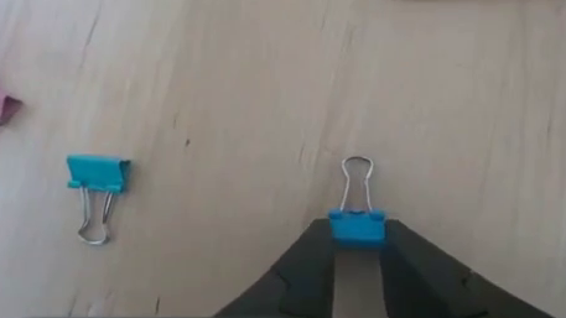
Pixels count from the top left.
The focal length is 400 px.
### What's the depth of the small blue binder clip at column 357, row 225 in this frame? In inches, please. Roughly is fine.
~4 in.

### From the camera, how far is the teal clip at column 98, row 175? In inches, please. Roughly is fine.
~5 in.

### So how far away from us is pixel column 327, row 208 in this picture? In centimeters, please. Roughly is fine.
~11 cm.

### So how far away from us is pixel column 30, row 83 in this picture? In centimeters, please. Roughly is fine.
~12 cm.

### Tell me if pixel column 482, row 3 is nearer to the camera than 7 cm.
No.

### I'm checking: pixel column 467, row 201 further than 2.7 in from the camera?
Yes.

